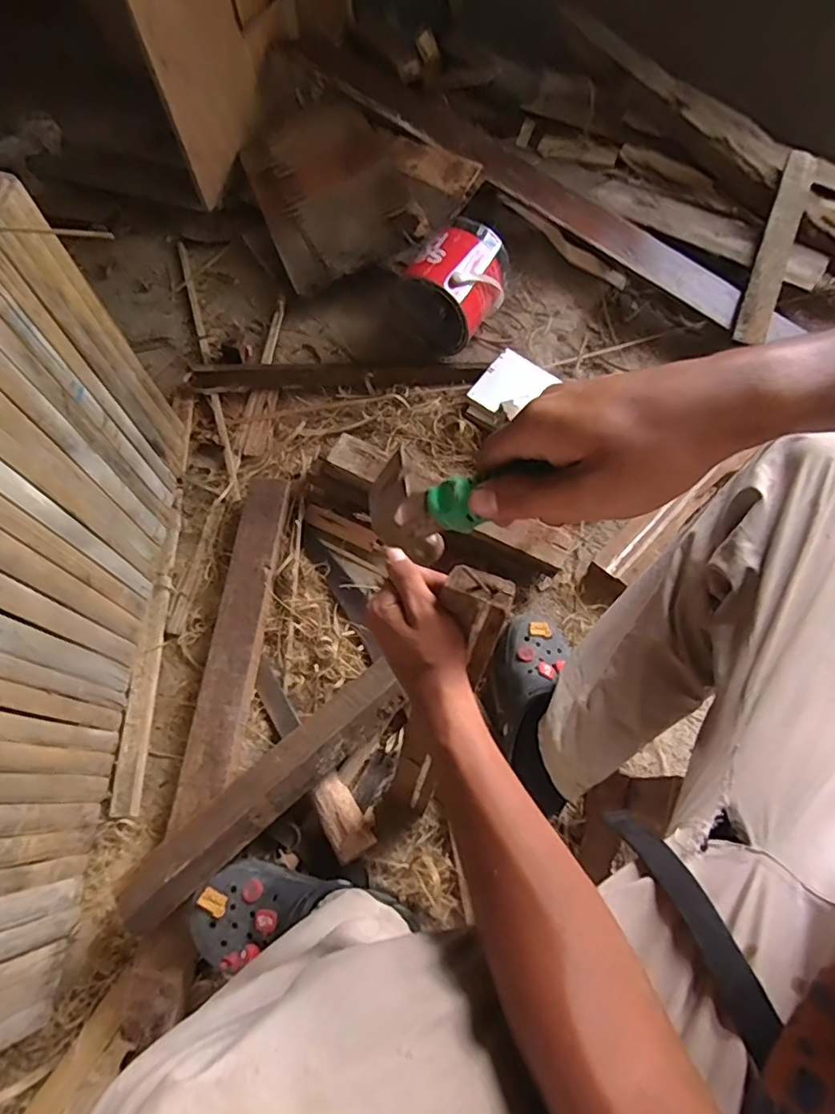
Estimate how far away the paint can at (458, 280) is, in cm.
96.5
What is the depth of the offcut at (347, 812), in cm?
69.2
